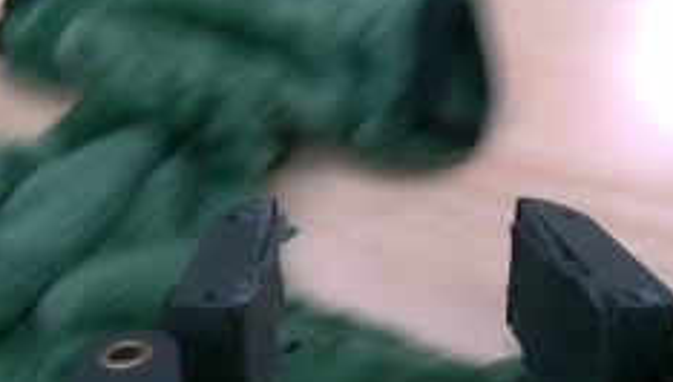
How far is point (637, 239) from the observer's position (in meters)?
0.163

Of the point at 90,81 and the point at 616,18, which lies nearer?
the point at 90,81

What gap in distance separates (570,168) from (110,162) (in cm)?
13.0

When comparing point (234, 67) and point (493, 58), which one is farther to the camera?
point (493, 58)

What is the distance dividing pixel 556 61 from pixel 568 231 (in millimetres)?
142

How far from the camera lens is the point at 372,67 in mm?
175

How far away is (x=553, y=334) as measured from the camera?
0.078m

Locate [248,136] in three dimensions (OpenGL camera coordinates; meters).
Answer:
(-0.025, 0.016, -0.184)

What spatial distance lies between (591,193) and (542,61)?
57 mm

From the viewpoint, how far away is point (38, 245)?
152 millimetres

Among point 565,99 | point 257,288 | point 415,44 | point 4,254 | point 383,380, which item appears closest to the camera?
point 257,288

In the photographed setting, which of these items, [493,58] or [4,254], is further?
[493,58]

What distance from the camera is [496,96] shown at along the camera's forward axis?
0.656ft

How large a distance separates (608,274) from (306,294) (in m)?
0.103

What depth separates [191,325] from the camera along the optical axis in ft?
0.228

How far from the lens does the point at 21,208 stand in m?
0.166

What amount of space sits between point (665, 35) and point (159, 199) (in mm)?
173

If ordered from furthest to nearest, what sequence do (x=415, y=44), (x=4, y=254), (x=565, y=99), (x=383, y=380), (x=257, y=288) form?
(x=565, y=99) > (x=415, y=44) > (x=4, y=254) > (x=383, y=380) > (x=257, y=288)

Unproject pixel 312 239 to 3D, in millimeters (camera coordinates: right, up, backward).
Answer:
(-7, -14, -175)

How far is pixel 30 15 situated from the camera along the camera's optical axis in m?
0.231

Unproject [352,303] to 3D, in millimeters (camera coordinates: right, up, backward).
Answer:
(4, -29, -161)

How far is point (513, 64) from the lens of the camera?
8.25 inches

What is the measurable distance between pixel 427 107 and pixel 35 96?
0.475ft
